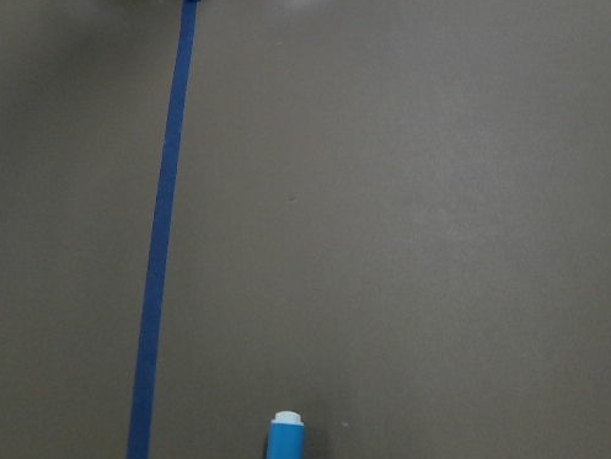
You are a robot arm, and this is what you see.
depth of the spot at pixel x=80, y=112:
360 mm
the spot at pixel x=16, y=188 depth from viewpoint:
337 mm
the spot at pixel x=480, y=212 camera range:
317 mm
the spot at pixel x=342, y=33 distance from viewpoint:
380 mm
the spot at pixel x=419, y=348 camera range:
285 mm
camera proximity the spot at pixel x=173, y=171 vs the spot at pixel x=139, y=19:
the spot at pixel x=173, y=171
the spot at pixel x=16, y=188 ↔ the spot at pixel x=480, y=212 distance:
269 mm
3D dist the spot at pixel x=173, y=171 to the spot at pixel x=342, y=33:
148 mm
